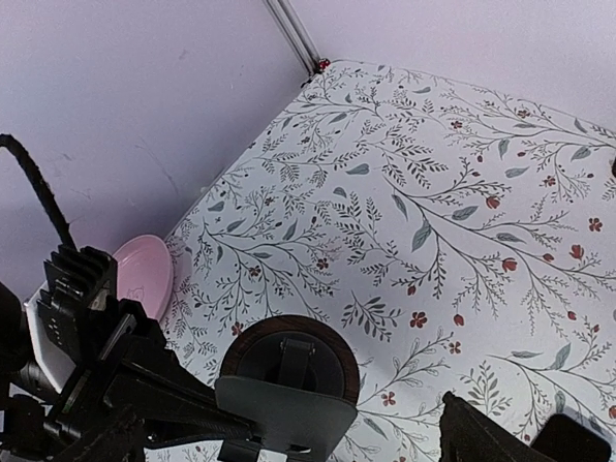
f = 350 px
Operator: Operator question: how far should I jog the arm left/right and up/down to center on the black phone at (564, 439)?
[A] left: 9 in, down: 5 in [B] right: 9 in, up: 5 in [C] right: 9 in, down: 5 in [D] left: 9 in, up: 5 in
Robot: C
